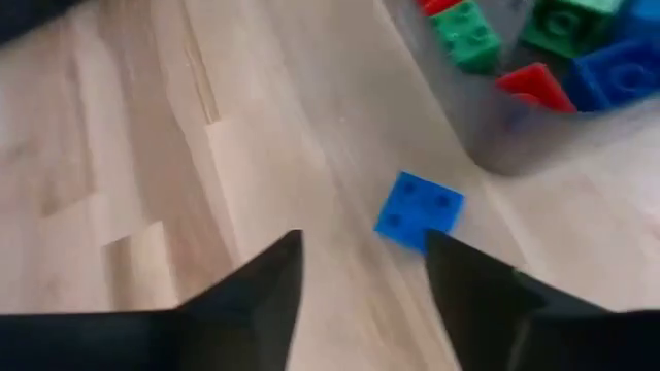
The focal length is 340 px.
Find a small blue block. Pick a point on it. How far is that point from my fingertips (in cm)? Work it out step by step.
Where the fingertips would meet: at (368, 243), depth: about 10.9 cm
Small blue block: at (423, 206), depth: about 16.1 cm
Forward = object depth - fingertip depth = 16.1 - 10.9 = 5.2 cm
Right of the fingertips: about 3.1 cm
Down from the fingertips: about -0.9 cm
Straight-line distance = sqrt(forward^2 + right^2 + down^2) = sqrt(5.2^2 + 3.1^2 + (-0.9)^2) = 6.1 cm
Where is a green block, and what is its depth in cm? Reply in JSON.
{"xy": [569, 24], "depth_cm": 16.2}
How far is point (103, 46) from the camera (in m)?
0.286
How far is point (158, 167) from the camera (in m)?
0.233
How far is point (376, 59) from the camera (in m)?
0.213
